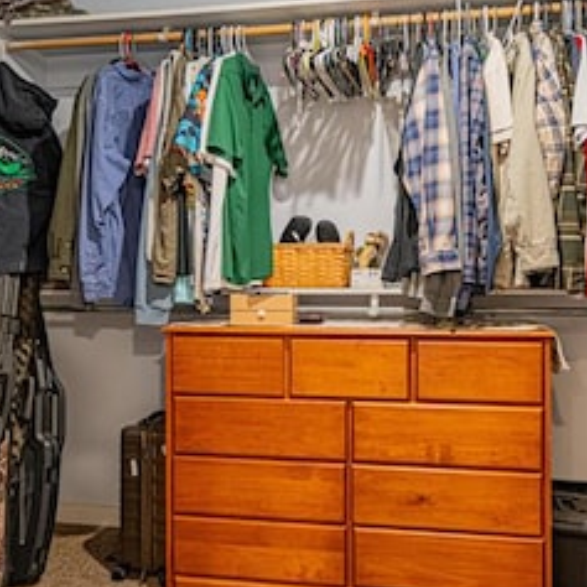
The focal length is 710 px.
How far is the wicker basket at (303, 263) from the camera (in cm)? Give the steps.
Edge pixels: (272, 265), (352, 265)
Physical span ~ 28.8 cm
Apparent span = 352 - 272 = 80 px
Depth = focal length * physical span / apparent span = 710 * 28.8 / 80 = 255.6 cm
